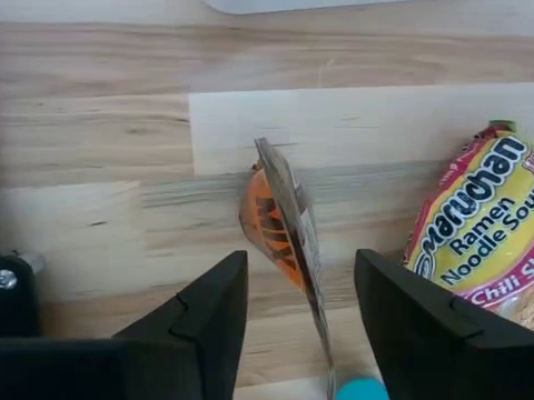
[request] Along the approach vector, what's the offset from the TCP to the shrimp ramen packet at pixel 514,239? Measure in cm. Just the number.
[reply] 7.0
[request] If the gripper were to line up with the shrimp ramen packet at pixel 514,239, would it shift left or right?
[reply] right
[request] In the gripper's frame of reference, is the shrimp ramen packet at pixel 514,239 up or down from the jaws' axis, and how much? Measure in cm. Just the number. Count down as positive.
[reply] 2.5
